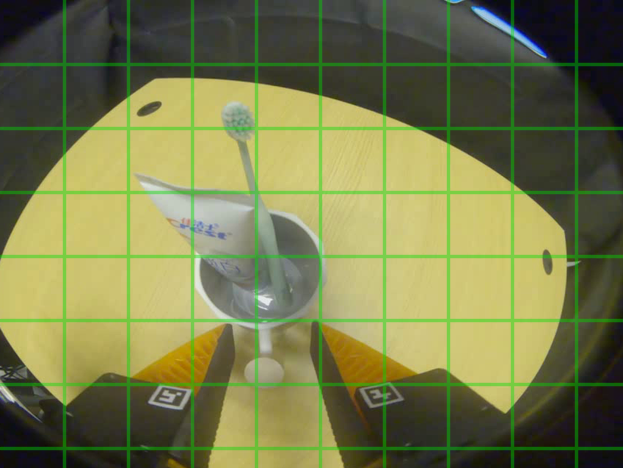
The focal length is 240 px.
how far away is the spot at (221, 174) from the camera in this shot Approx. 27.4 cm.
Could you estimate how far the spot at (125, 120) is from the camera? Approx. 31.2 cm.
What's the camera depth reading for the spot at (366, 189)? Approx. 28.7 cm.
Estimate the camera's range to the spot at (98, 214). Approx. 22.8 cm.
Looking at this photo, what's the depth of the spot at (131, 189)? Approx. 25.0 cm.
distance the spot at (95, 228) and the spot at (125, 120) Approx. 28.6 cm.
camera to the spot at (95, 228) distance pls Approx. 22.0 cm.
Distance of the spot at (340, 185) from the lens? Approx. 28.5 cm.
